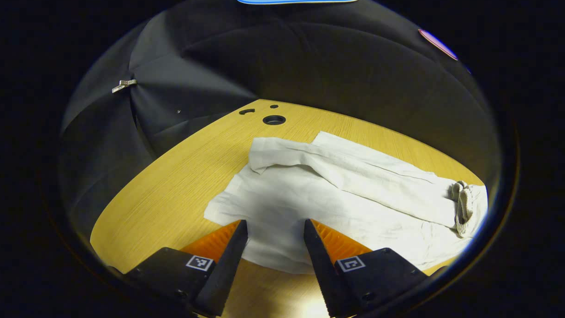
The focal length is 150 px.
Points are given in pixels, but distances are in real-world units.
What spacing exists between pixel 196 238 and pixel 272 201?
105mm

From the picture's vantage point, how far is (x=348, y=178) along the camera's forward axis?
0.178 meters

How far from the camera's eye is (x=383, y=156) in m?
0.223

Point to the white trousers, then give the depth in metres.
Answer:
[333,196], 0.167 metres

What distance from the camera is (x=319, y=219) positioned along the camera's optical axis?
0.147 metres

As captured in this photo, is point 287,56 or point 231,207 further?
point 287,56

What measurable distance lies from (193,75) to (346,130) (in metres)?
0.516

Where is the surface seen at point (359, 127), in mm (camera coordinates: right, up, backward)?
(186, 86, -313)

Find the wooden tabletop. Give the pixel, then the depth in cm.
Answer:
(166, 187), 17.3 cm

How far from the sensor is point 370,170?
0.185m

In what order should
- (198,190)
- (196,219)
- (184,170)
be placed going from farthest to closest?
1. (184,170)
2. (198,190)
3. (196,219)

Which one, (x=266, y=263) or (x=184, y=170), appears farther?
(x=184, y=170)

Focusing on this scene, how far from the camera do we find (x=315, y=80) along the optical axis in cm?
30.9

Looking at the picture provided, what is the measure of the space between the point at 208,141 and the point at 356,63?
0.363m

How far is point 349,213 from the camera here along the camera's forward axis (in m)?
0.148

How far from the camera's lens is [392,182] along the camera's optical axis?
0.166 meters

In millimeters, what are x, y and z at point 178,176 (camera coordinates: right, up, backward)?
(-168, -30, -194)

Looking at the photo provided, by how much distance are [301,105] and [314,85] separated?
0.095m

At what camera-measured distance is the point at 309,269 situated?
0.104 m
